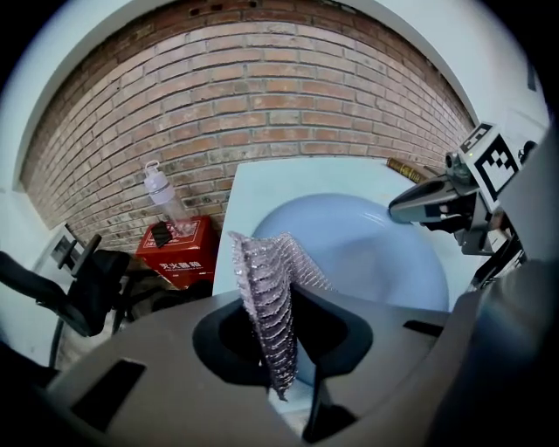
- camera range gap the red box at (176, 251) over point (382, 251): 29.8 cm
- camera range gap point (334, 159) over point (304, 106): 11.1 cm
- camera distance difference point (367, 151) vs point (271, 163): 8.5 cm
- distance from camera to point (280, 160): 49.5 cm
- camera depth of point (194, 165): 45.6 cm
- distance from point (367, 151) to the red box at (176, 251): 99.2 cm
